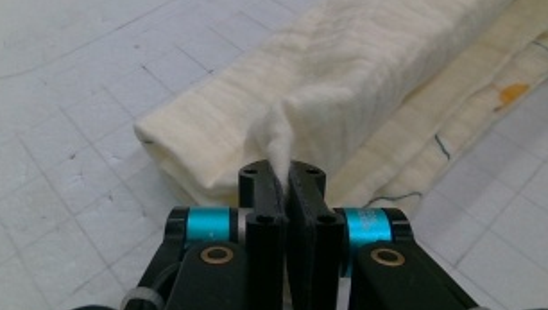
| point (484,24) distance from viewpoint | 17.3 centimeters |
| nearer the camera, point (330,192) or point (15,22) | point (330,192) |
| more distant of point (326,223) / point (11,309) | point (11,309) |
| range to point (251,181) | 9.3 centimeters |
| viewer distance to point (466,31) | 16.5 centimeters |
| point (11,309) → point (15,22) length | 14.9 centimeters |
